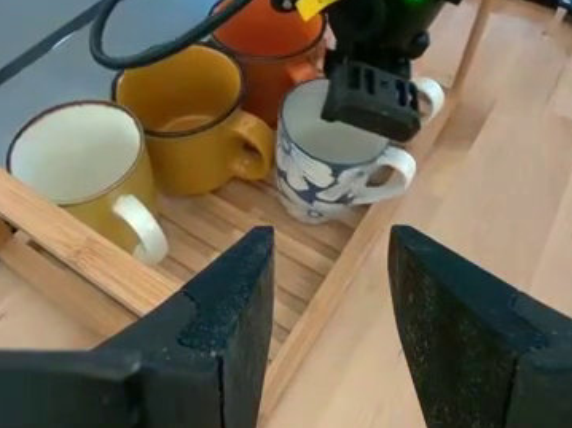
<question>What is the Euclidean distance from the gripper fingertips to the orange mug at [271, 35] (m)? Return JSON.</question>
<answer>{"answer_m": 0.439}</answer>
